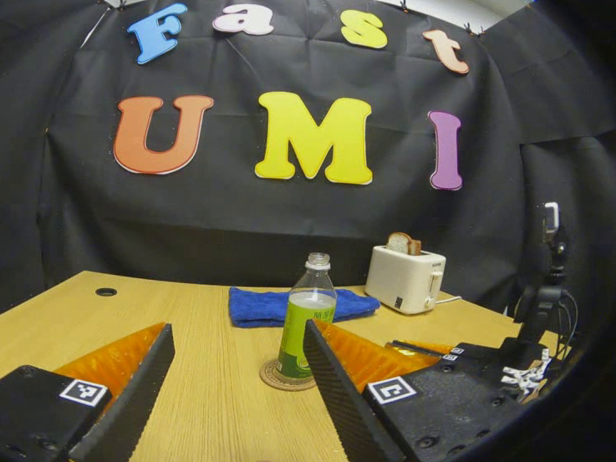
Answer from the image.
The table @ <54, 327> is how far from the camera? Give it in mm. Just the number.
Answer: 257
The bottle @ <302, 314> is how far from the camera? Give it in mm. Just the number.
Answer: 293
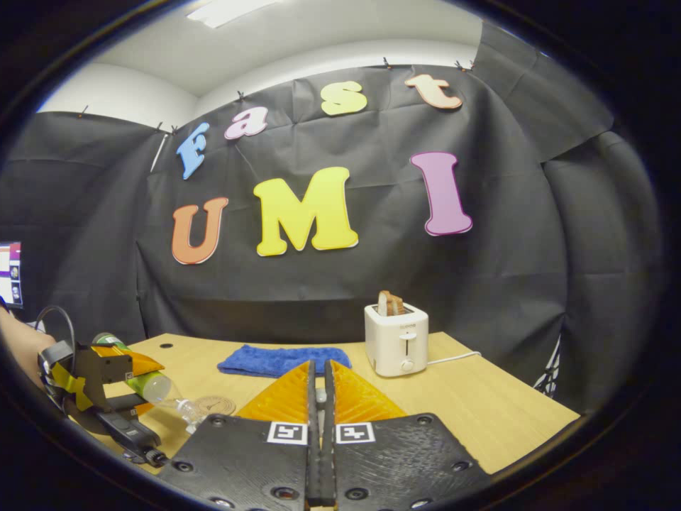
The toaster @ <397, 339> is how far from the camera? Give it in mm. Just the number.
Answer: 424
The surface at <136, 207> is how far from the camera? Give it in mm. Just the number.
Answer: 823
